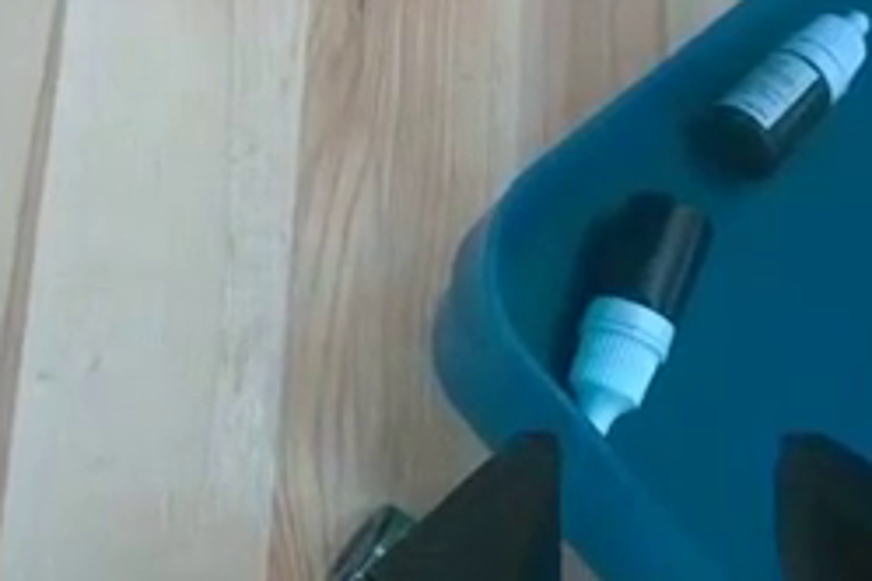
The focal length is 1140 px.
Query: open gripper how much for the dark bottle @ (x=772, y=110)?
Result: 1.8 cm
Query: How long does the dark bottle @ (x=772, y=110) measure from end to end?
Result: 4.8 cm
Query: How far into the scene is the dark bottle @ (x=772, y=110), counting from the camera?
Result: 23.1 cm
